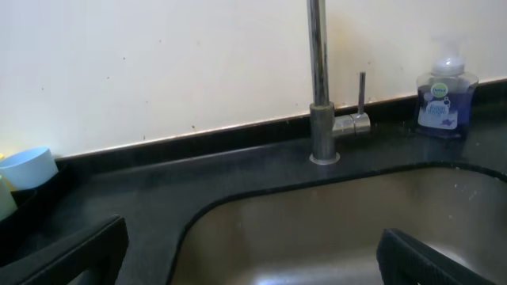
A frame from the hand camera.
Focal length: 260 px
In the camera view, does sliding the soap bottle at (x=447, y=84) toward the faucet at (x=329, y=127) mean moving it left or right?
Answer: left
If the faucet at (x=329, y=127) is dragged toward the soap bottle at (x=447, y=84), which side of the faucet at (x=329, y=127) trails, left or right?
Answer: left
